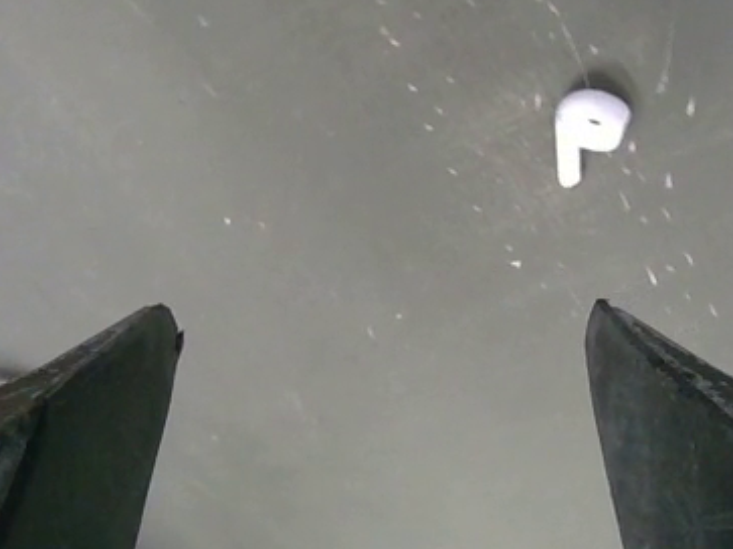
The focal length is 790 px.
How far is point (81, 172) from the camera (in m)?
0.317
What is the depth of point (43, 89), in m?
0.300
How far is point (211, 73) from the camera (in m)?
0.260
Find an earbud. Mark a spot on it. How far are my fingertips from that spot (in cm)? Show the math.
Where the fingertips would meet: pixel (381, 320), depth ≈ 14.9 cm
Earbud: pixel (592, 120), depth ≈ 19.9 cm
Forward = object depth − fingertip depth = 19.9 − 14.9 = 5.0 cm
Right of the fingertips ≈ 5.2 cm
Down from the fingertips ≈ -4.3 cm
Straight-line distance = √(forward² + right² + down²) = √(5.0² + 5.2² + (-4.3)²) = 8.4 cm
